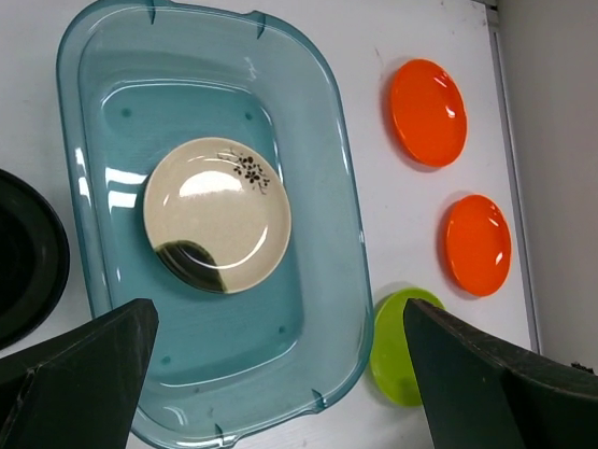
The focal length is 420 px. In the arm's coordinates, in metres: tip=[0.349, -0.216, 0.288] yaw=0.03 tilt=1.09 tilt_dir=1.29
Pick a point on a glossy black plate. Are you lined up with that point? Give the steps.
Glossy black plate: pixel (8, 249)
Spot straight below the gripper: (136, 310)
Gap right in the picture ≈ -0.101 m
Gap up in the picture ≈ 0.047 m
Picture right, in the arm's axes = (cos(yaw), sin(yaw)) = (cos(0.03), sin(0.03)) = (1.000, 0.030)
Picture up, in the arm's axes = (-sin(yaw), cos(yaw)) = (-0.030, 1.000)
Move = gap right · picture right + gap up · picture up = -0.101 · (1.000, 0.030) + 0.047 · (-0.030, 1.000) = (-0.102, 0.044) m
Goal = tip + move = (0.349, -0.216) + (-0.102, 0.044) = (0.247, -0.172) m
Length of the move = √((-0.102)² + 0.044²) = 0.111 m
Lined up (within 0.02 m)? 0.111 ≥ 0.02, so no
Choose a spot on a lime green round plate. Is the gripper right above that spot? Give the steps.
Lime green round plate: pixel (390, 360)
Spot straight below the gripper: (136, 310)
Gap right in the picture ≈ 0.304 m
Gap up in the picture ≈ -0.063 m
Picture right, in the arm's axes = (cos(yaw), sin(yaw)) = (cos(0.03), sin(0.03)) = (1.000, 0.030)
Picture up, in the arm's axes = (-sin(yaw), cos(yaw)) = (-0.030, 1.000)
Move = gap right · picture right + gap up · picture up = 0.304 · (1.000, 0.030) + (-0.063) · (-0.030, 1.000) = (0.306, -0.054) m
Goal = tip + move = (0.349, -0.216) + (0.306, -0.054) = (0.655, -0.270) m
Length of the move = √(0.306² + (-0.054)²) = 0.311 m
Lined up (within 0.02 m)? 0.311 ≥ 0.02, so no
